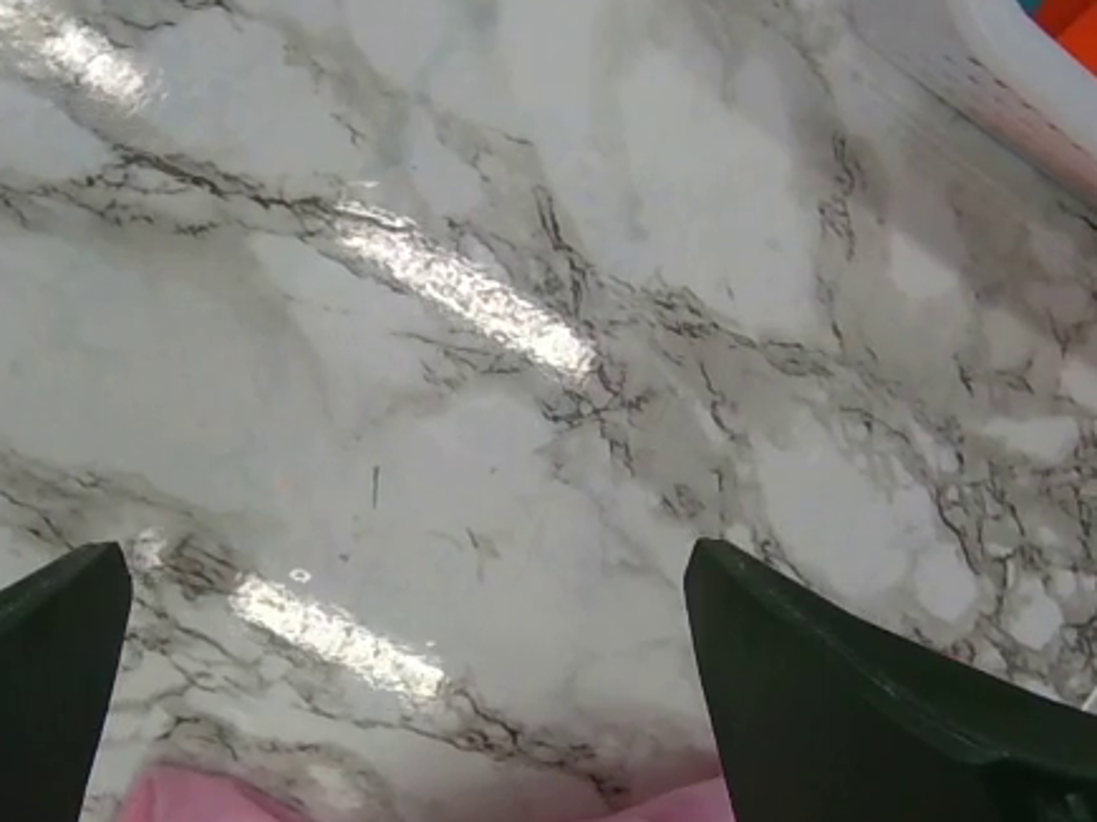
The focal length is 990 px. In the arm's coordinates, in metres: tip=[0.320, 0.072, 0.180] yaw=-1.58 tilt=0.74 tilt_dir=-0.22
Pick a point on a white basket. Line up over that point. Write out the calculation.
White basket: at (936, 11)
Where the gripper would land: (326, 418)
Offset right in the image ≈ 0.136 m
Offset up in the image ≈ 0.101 m
Image right, in the arm's axes = (cos(yaw), sin(yaw)) = (cos(-1.58), sin(-1.58)) = (-0.009, -1.000)
Image up, in the arm's axes = (-sin(yaw), cos(yaw)) = (1.000, -0.009)
Move = offset right · image right + offset up · image up = 0.136 · (-0.009, -1.000) + 0.101 · (1.000, -0.009) = (0.100, -0.137) m
Target = tip + move = (0.320, 0.072) + (0.100, -0.137) = (0.420, -0.065) m
Length of the move = √(0.100² + (-0.137)²) = 0.170 m
Already lined up (within 0.02 m)? 0.170 ≥ 0.02, so no
